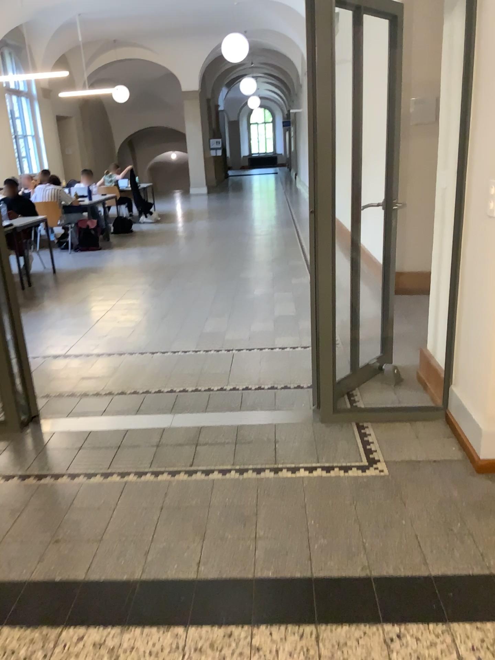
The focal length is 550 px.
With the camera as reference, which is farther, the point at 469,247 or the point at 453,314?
the point at 453,314

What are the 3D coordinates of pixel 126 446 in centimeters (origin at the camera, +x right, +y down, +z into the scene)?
(-61, 63, 281)

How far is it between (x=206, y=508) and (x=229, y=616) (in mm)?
582

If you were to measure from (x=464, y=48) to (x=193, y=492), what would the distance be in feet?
7.40

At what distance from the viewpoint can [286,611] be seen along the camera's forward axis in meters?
1.76

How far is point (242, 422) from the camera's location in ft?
9.77

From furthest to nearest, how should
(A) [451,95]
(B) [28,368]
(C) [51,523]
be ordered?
1. (B) [28,368]
2. (A) [451,95]
3. (C) [51,523]

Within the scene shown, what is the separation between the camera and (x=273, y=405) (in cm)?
317

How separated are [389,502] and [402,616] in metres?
0.57

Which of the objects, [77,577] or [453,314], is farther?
[453,314]

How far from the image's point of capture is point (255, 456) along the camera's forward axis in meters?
2.65

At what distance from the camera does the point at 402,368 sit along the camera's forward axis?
11.3 ft

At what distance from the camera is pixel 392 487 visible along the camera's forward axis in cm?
235

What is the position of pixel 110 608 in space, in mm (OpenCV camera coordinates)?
(-446, 940, 1809)

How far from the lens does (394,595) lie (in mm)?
1797

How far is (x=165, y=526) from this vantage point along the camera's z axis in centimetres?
219

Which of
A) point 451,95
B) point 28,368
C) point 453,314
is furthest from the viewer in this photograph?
point 28,368

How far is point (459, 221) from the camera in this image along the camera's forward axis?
2664 mm

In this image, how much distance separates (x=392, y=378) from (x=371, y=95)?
5.85 ft

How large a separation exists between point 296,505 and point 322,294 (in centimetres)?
103

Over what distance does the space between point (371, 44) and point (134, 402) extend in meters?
2.58

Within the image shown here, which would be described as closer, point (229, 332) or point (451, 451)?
point (451, 451)

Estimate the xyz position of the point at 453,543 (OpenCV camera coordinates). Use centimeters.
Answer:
(76, 81, 201)
